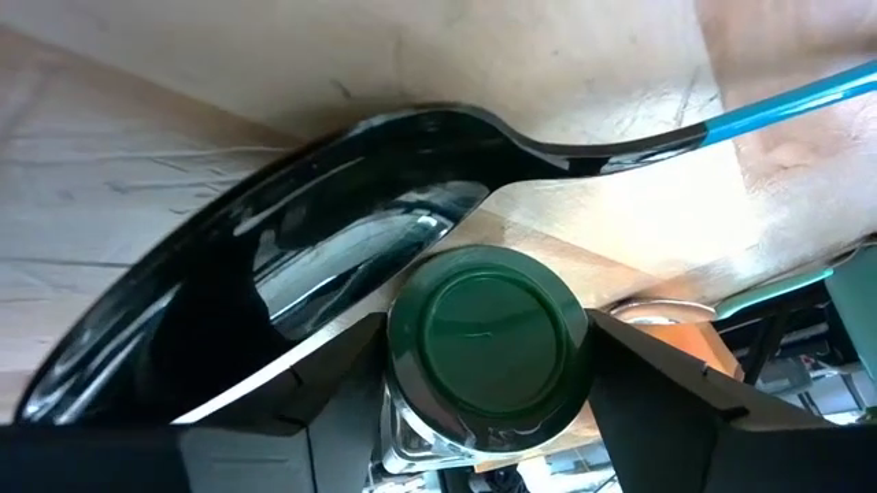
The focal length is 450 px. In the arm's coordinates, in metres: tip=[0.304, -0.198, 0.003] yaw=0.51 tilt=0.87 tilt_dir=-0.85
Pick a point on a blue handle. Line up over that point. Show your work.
Blue handle: at (847, 84)
Where the gripper would land: (464, 261)
Offset right in the picture ≈ 0.058 m
Offset up in the picture ≈ 0.055 m
Picture right, in the arm's axes = (cos(yaw), sin(yaw)) = (cos(0.51), sin(0.51)) = (0.873, 0.488)
Picture up, in the arm's axes = (-sin(yaw), cos(yaw)) = (-0.488, 0.873)
Move = offset right × picture right + offset up × picture up = 0.058 × (0.873, 0.488) + 0.055 × (-0.488, 0.873) = (0.024, 0.076) m
New position = tip + move = (0.304, -0.198) + (0.024, 0.076) = (0.328, -0.122) m
Distance to move = √(0.024² + 0.076²) = 0.080 m
Lined up already (within 0.02 m)? 0.080 ≥ 0.02, so no
